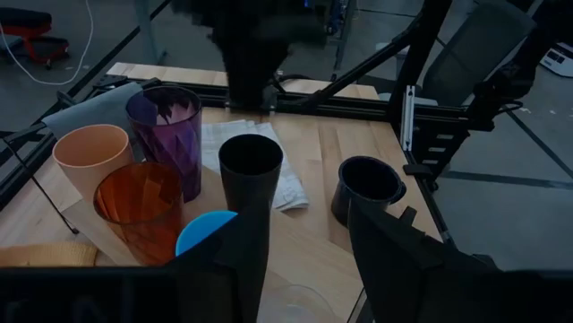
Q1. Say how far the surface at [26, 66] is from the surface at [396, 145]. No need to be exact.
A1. ~310 cm

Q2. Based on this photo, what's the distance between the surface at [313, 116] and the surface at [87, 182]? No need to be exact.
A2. ~53 cm

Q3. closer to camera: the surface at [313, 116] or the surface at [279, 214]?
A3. The surface at [279, 214]

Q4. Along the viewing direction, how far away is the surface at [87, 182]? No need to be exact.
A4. ~32 cm

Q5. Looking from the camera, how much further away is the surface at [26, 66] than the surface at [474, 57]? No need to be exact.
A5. ~118 cm

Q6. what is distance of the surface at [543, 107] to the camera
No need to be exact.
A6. ~294 cm

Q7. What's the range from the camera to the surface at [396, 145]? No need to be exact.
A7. ~69 cm

